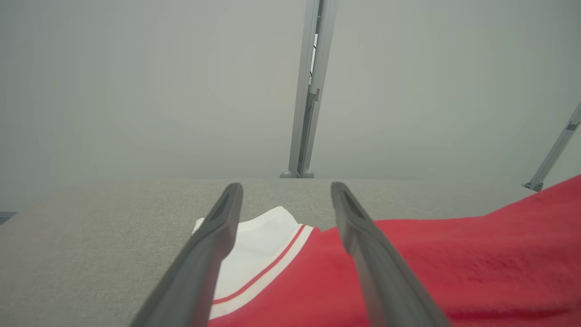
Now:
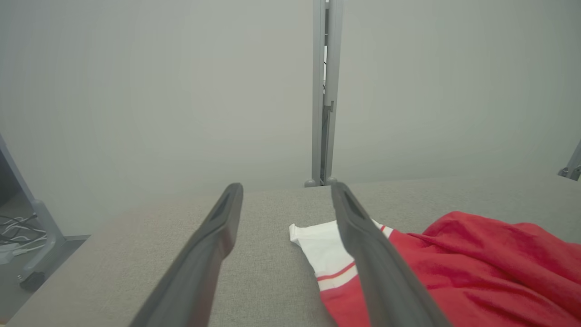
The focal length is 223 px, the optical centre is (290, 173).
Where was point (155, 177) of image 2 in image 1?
[111, 153]
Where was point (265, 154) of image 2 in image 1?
[240, 140]
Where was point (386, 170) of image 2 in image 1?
[364, 169]
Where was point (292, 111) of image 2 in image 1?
[274, 95]
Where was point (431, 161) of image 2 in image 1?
[408, 164]
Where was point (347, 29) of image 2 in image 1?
[341, 14]
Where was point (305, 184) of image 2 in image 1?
[280, 175]
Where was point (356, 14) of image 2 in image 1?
[353, 0]
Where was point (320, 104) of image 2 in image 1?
[305, 92]
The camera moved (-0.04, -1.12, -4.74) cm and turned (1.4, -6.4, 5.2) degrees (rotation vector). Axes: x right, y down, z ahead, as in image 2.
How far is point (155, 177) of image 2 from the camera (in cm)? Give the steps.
In image 1: (111, 153)
Lens distortion: small
Without the rotation = (111, 153) rotated by (-1.4, 6.4, -5.2) degrees = (148, 174)
Disparity in x = 148 - 155 = -7 px, too small to triangulate
Depth ~ 73.9 cm
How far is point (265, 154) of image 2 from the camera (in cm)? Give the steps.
In image 1: (240, 140)
Lens distortion: small
Without the rotation = (240, 140) rotated by (-1.4, 6.4, -5.2) degrees = (263, 150)
Disparity in y = 150 - 154 = -4 px, too small to triangulate
Depth ~ 73.3 cm
